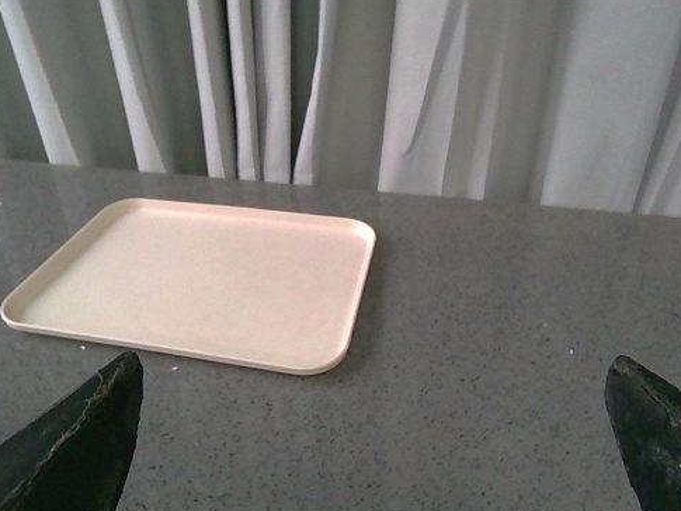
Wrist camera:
[request] Determine whether point x=393, y=188 is positioned farther from the camera than point x=669, y=24. Return a boolean.
[reply] True
[request] Is point x=466, y=96 more remote from the camera than point x=371, y=139? Return a boolean.
[reply] False
[request] Depth estimate for point x=163, y=191, please. Answer in mm.
[reply] 680
[request] Is point x=267, y=44 less than 300 millimetres out from the lens? Return a boolean.
[reply] False
[request] Tell me the distance from the camera to point x=655, y=417. Answer in mm.
[reply] 87
[request] Roughly how far is point x=669, y=24 from point x=163, y=191 in the actual scene, in mm?
[reply] 558
[request] how far apart point x=466, y=96 and point x=371, y=139
Answer in mm.
[reply] 132
